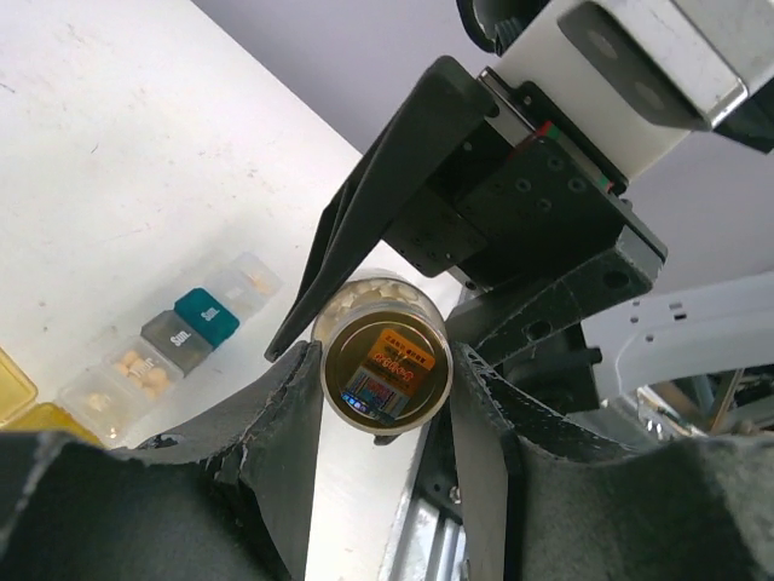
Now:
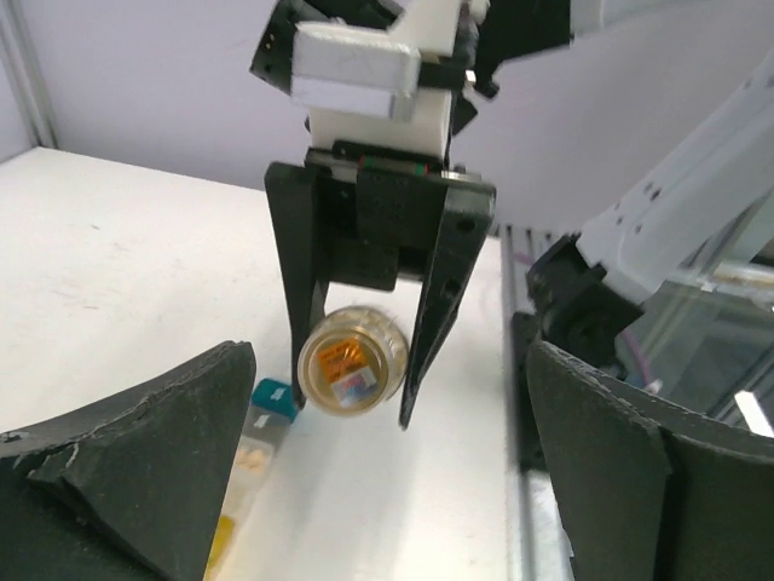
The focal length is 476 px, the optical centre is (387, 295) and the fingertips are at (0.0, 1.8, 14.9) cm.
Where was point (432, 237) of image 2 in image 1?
[556, 265]
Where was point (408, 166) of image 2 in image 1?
[592, 169]
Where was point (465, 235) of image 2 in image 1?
[607, 288]
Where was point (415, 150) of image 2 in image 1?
[610, 156]
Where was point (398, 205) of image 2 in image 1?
[543, 204]
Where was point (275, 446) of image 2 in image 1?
[184, 372]
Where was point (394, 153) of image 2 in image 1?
[586, 143]
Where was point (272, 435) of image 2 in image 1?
[186, 358]
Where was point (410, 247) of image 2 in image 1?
[501, 253]
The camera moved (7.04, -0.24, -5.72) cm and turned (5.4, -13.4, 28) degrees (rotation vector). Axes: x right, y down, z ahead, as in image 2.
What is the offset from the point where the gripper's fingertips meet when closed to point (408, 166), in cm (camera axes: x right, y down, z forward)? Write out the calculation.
In image 1: (592, 169)
Lens distortion: small
Corrected for the turn = (592, 169) rotated by (-5.4, 13.4, -28) degrees = (642, 87)
Disparity in x = 642 - 408 = 234 px
Pixels from centre = 642 - 387 = 255 px
Depth = (focal length * move right - pixels from centre * move ahead) / disparity = (476 * 7.04 - 255 * (-5.72)) / 234 = (3351.04 - (-1458.6)) / 234 = 4809.64 / 234 = 20.6 cm
Right of the camera = (x - centre x) * depth / focal length = (408 - 387) * 20.6 / 476 = 0.9 cm
Down from the camera = (y - centre y) * depth / focal length = (166 - 295) * 20.6 / 476 = -5.6 cm
From the fingertips = (right, down, depth) - fingertips = (0.9, -5.6, 20.6) - (0.0, 1.8, 14.9) = (0.9, -7.4, 5.7) cm
Between the fingers? no
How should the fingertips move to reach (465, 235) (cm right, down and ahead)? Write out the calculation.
In image 1: (607, 288)
Lens distortion: small
Corrected for the turn = (607, 288) rotated by (-5.4, 13.4, -28) degrees = (730, 187)
Disparity in x = 730 - 465 = 265 px
Pixels from centre = 730 - 387 = 343 px
Depth = (focal length * move right - pixels from centre * move ahead) / disparity = (476 * 7.04 - 343 * (-5.72)) / 265 = (3351.04 - (-1961.96)) / 265 = 5313 / 265 = 20.0 cm
Right of the camera = (x - centre x) * depth / focal length = (465 - 387) * 20.0 / 476 = 3.3 cm
Down from the camera = (y - centre y) * depth / focal length = (235 - 295) * 20.0 / 476 = -2.5 cm
From the fingertips = (right, down, depth) - fingertips = (3.3, -2.5, 20.0) - (0.0, 1.8, 14.9) = (3.3, -4.3, 5.1) cm
Between the fingers? no
